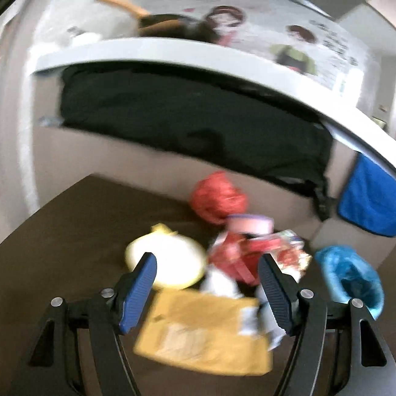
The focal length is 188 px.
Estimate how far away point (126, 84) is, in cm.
30.5
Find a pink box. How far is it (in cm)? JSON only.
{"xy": [249, 222], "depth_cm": 30.6}
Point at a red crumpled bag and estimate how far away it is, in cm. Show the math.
Position in the image: (218, 195)
Opposite edges: (199, 216), (234, 186)
Size in the image = √((234 - 199)² + (216 - 186)²) = 46 px
Physical size ≈ 9.0 cm
Distance from the camera = focal length × physical size / size in the image = 188 × 9.0 / 46 = 36.8 cm
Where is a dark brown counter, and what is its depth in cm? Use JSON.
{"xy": [54, 232], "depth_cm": 22.8}
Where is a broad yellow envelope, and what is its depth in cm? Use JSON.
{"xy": [206, 335], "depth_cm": 17.3}
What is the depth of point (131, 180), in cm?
42.7
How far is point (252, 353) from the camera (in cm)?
15.6
